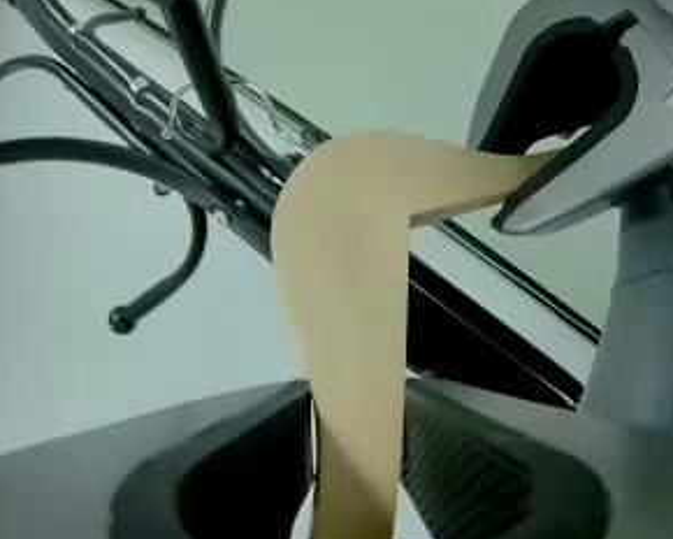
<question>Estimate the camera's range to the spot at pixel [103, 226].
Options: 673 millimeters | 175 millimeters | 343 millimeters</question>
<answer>673 millimeters</answer>
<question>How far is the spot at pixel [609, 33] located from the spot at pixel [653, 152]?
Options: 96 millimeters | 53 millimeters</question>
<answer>53 millimeters</answer>
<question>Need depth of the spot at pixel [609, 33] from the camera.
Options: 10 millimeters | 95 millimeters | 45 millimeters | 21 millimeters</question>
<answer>95 millimeters</answer>
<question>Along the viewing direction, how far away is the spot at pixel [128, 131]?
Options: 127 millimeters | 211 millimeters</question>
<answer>211 millimeters</answer>
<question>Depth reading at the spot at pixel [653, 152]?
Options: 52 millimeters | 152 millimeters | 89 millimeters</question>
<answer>89 millimeters</answer>
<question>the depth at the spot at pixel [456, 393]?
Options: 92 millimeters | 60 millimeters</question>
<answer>92 millimeters</answer>
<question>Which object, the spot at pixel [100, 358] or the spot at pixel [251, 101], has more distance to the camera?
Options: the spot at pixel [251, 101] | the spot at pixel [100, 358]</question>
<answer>the spot at pixel [100, 358]</answer>
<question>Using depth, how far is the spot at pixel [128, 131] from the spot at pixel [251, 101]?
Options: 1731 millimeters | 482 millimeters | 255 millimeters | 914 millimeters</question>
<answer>482 millimeters</answer>
